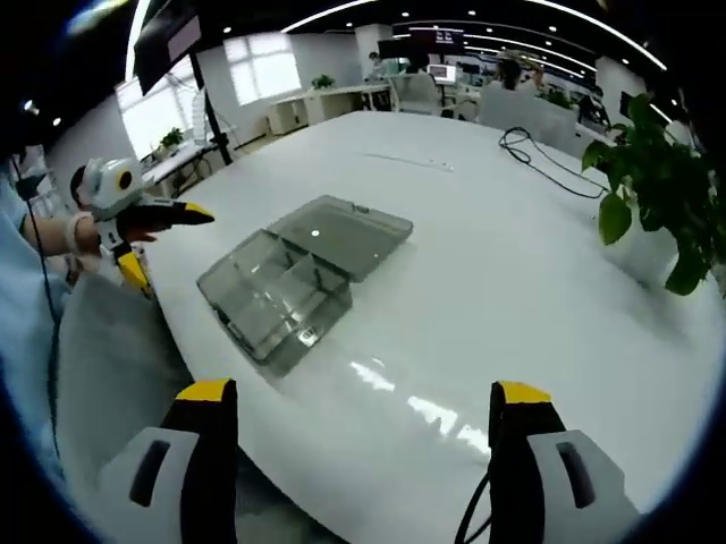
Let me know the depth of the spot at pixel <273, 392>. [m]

It's 0.195 m away.

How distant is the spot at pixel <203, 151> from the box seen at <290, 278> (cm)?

Around 80.5 cm, point to point.

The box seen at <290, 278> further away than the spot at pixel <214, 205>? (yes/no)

No

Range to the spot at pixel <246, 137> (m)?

Roughly 3.790 m from the viewpoint.

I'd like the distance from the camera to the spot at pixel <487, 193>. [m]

0.386 m or so.

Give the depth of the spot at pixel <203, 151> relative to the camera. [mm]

It's 643 mm away.

